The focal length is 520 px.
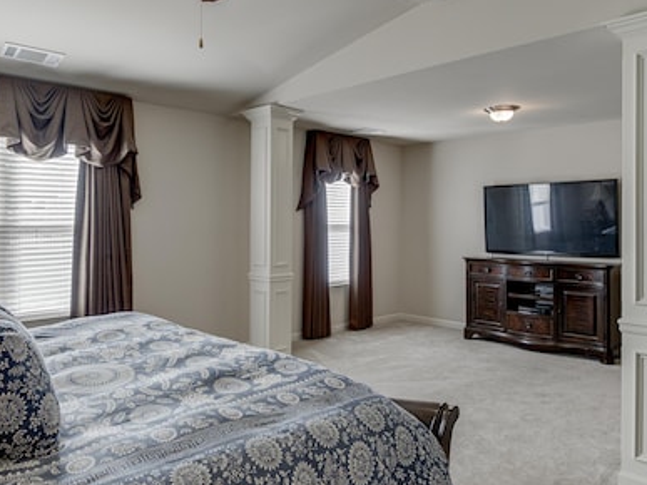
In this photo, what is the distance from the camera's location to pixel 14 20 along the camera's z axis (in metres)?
2.76

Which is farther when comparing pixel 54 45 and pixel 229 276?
pixel 229 276

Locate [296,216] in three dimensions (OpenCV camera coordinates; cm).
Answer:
(-31, -29, 575)

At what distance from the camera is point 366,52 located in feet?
12.5

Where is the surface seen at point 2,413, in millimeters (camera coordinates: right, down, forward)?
(-782, 420, 1201)

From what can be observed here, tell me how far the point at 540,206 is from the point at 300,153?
8.49ft

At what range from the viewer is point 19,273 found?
3666 mm

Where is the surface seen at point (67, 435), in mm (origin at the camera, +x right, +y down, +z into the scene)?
(-708, 535, 1391)

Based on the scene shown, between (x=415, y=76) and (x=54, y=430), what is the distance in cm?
322

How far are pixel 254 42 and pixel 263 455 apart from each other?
2.95 metres

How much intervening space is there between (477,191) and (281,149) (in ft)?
9.39

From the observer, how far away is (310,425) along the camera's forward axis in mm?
1571

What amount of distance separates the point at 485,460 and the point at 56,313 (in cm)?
310

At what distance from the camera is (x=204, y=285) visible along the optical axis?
4838 millimetres

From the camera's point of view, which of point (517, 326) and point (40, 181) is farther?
point (517, 326)

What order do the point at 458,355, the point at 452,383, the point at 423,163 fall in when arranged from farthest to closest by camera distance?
the point at 423,163
the point at 458,355
the point at 452,383

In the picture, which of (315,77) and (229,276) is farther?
(229,276)

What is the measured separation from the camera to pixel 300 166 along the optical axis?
18.9 ft

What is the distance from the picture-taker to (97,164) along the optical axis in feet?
12.8

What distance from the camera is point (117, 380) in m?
1.84

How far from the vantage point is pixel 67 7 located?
2.76 metres

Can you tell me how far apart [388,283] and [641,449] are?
4.32m

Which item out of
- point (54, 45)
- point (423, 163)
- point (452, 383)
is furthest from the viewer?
point (423, 163)
